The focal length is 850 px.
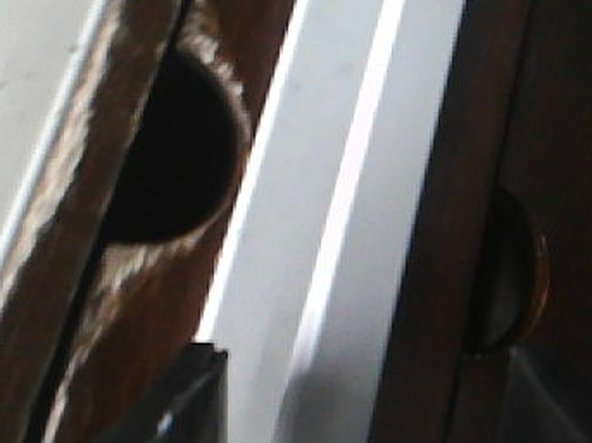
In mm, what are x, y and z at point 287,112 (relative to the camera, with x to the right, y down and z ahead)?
(-2, -20, 152)

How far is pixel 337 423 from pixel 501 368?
6.4 cm

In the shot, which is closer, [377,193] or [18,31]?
[377,193]

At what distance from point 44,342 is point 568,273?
114 millimetres

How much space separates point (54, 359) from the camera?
153 mm

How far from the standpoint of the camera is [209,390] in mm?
105

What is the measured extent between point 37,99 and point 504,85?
96mm

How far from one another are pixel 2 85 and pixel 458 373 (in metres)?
0.103

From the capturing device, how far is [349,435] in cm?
12.7

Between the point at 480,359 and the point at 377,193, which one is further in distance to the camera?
the point at 480,359

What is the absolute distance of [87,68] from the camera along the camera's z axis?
0.163 metres

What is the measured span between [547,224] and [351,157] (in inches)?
2.96

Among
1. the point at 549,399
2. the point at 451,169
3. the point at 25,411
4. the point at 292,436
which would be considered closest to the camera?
the point at 549,399

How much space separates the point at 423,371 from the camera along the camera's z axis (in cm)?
16.8

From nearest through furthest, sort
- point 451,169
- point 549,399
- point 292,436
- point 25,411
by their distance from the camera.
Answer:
1. point 549,399
2. point 292,436
3. point 25,411
4. point 451,169

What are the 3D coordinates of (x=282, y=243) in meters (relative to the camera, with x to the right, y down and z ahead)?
(-0.002, 0.004, 0.152)

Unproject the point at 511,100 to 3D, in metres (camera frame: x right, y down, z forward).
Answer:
(0.049, -0.027, 0.188)

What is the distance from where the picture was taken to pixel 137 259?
0.527 feet

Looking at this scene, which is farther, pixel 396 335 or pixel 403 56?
pixel 396 335

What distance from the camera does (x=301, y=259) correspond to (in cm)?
15.1

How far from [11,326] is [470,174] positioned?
9.2 centimetres

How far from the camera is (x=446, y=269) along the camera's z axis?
171 mm

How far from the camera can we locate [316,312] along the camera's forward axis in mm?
127
